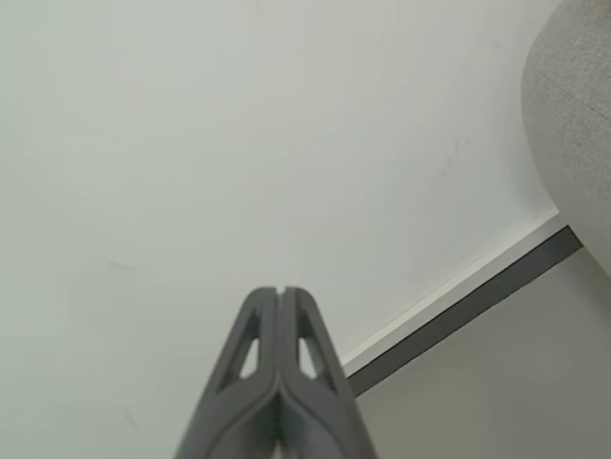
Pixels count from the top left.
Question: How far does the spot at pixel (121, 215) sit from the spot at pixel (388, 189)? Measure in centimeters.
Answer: 30.6

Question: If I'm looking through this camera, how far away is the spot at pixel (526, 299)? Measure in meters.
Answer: 0.712

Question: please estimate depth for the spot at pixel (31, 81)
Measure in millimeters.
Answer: 554

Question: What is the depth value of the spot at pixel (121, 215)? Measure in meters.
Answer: 0.634

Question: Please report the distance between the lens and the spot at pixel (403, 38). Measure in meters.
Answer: 0.567

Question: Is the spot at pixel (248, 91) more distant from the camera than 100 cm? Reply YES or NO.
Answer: NO

